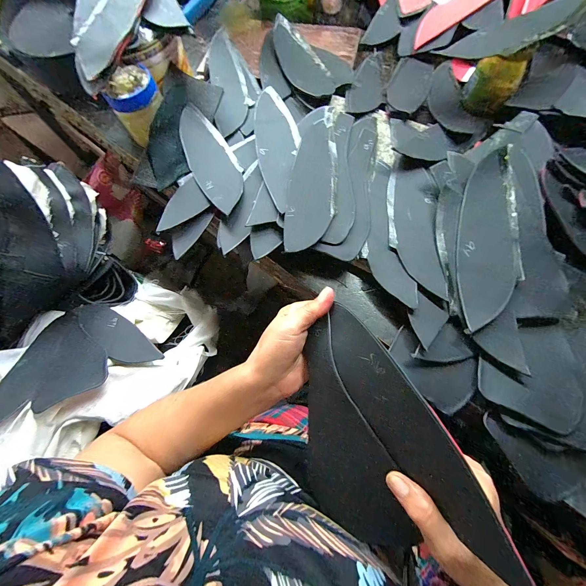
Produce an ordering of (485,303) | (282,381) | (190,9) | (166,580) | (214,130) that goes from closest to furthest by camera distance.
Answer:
(166,580), (282,381), (485,303), (214,130), (190,9)

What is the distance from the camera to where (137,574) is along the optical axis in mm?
158

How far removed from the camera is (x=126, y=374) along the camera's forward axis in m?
0.422

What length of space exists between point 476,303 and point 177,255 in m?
0.382

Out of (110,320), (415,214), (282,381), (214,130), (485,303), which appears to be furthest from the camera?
(110,320)

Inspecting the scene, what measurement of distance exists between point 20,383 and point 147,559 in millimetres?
392

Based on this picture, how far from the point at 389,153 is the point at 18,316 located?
2.205ft

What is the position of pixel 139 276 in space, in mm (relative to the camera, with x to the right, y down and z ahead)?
(-359, -38, 610)

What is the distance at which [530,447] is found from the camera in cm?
26.9

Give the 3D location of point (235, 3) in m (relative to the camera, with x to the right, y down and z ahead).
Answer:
(-0.131, -0.656, 0.593)

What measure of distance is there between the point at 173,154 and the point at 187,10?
389mm

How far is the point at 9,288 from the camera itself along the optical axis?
0.423 metres

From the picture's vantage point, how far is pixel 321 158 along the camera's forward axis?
369 millimetres

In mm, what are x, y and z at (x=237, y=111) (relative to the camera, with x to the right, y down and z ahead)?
(-94, -306, 441)

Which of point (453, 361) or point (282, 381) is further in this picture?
point (453, 361)

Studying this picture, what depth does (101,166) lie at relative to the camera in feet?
2.040

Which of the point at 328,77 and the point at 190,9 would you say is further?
the point at 190,9

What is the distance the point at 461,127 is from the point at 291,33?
0.345 meters

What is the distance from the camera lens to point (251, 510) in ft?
0.738

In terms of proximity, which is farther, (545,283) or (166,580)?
(545,283)

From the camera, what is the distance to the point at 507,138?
0.358 meters

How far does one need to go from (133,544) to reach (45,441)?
303 millimetres

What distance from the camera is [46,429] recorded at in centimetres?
35.8
